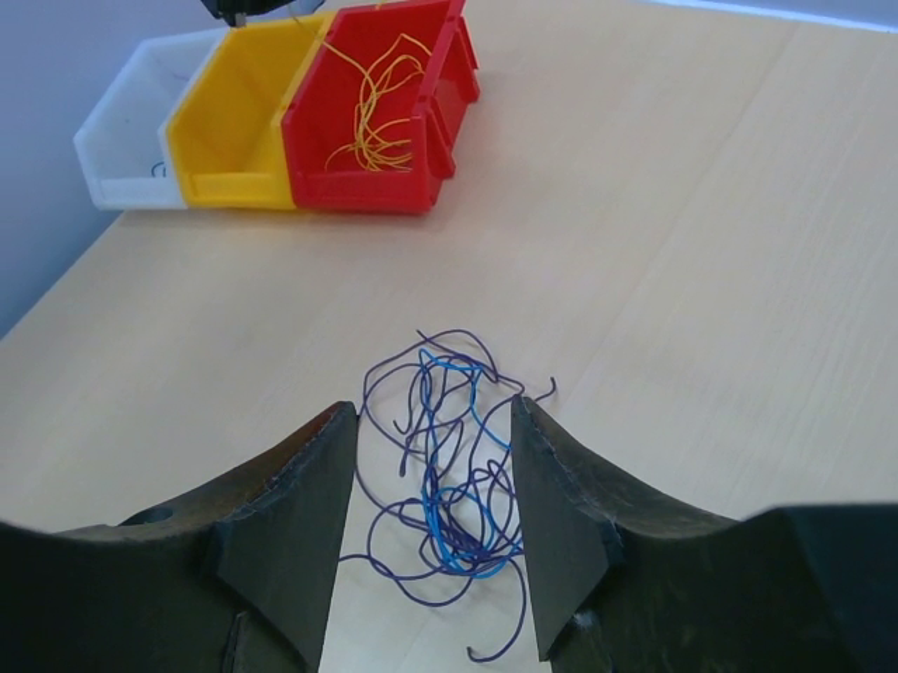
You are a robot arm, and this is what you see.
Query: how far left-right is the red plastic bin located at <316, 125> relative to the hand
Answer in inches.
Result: left 4.1in
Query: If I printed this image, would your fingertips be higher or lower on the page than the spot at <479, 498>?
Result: higher
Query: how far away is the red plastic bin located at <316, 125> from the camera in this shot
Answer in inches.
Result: 17.8in
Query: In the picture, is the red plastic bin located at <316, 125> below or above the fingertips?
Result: above
